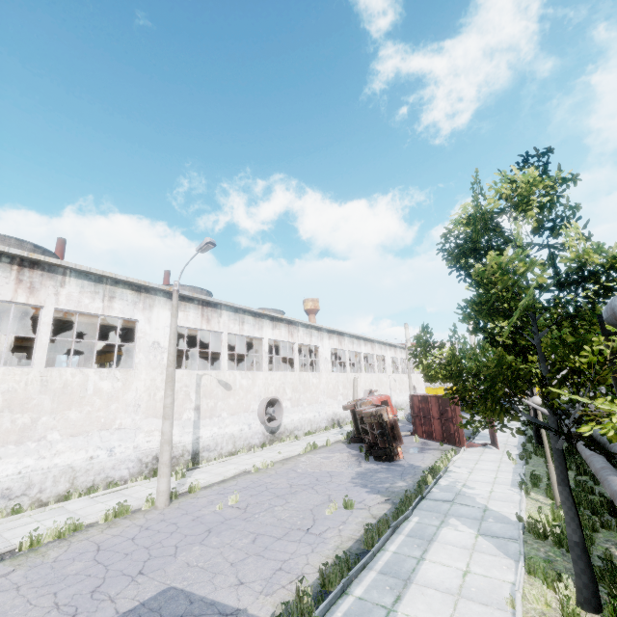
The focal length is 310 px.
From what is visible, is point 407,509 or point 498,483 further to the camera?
point 498,483

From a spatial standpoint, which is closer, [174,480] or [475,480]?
[475,480]

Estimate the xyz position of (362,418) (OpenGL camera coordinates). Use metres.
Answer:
(3.31, -6.71, -18.75)

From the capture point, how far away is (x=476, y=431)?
24234 millimetres

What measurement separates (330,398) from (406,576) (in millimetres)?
24310

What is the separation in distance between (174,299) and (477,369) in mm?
11832

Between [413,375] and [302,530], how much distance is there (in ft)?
162

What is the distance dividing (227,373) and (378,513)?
13399mm

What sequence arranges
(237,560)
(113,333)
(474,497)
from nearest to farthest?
(237,560) → (474,497) → (113,333)

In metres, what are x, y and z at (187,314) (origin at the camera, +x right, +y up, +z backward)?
(-7.49, -0.39, -19.09)

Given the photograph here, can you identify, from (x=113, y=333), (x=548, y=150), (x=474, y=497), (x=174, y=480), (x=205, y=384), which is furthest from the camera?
(x=113, y=333)

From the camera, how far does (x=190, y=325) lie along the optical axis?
753 inches

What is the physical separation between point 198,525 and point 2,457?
26.8ft

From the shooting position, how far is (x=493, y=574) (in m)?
6.76

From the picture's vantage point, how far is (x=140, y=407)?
15852 millimetres

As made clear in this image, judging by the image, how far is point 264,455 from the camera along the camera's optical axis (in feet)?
64.6

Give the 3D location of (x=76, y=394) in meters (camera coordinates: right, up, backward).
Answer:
(-10.32, -3.84, -13.73)

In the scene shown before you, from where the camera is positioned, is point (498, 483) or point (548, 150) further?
point (498, 483)

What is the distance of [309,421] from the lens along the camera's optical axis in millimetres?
27484

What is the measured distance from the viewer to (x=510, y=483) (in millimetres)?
12469

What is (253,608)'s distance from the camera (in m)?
5.98

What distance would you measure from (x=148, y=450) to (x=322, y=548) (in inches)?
454

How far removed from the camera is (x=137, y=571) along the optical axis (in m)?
7.49
